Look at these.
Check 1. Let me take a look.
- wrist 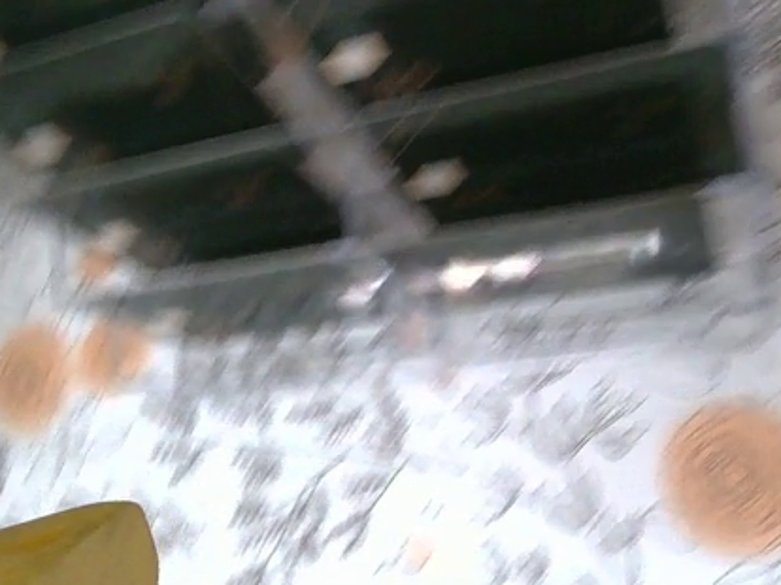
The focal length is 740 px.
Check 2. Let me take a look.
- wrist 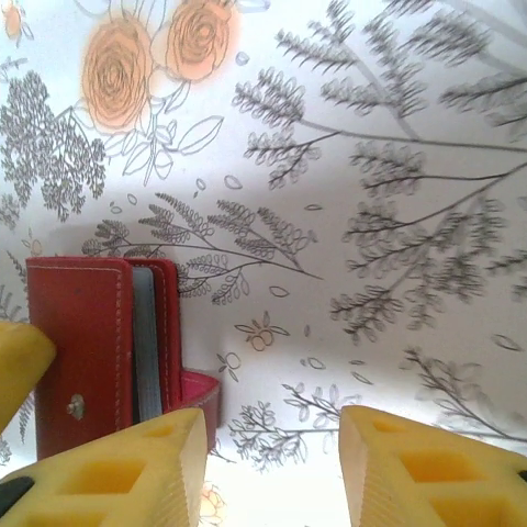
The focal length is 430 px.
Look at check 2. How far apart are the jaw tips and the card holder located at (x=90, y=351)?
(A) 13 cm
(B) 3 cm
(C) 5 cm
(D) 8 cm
D
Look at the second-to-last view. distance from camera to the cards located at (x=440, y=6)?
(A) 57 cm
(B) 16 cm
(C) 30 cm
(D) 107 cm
B
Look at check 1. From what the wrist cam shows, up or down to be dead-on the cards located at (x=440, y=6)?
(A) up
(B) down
A
